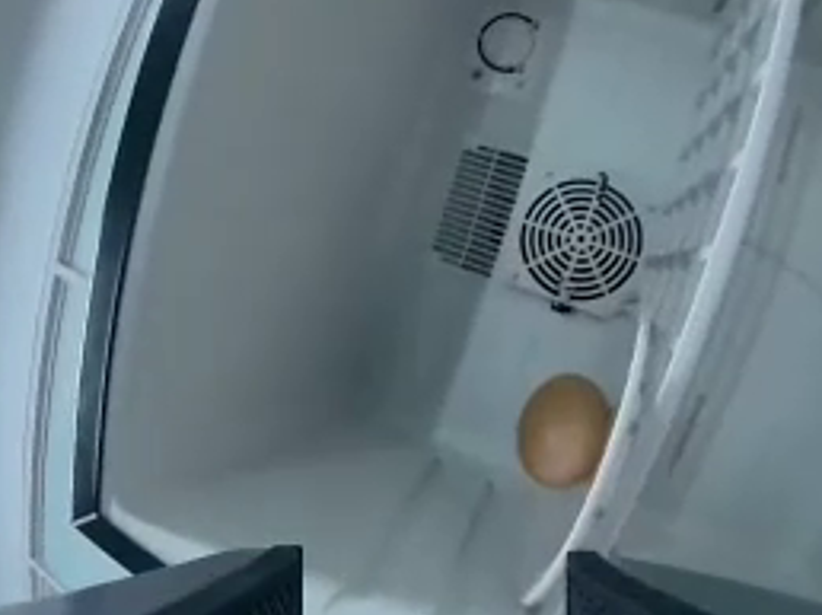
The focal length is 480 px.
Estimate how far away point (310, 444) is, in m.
0.295
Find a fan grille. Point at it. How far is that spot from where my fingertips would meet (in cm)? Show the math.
Where the fingertips would meet: at (389, 551), depth ≈ 10.7 cm
Fan grille: at (584, 234), depth ≈ 30.4 cm
Forward = object depth − fingertip depth = 30.4 − 10.7 = 19.7 cm
Right of the fingertips ≈ 11.5 cm
Down from the fingertips ≈ -11.2 cm
Distance = √(forward² + right² + down²) = √(19.7² + 11.5² + (-11.2)²) = 25.4 cm
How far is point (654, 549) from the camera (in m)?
0.293
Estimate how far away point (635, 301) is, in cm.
29.9
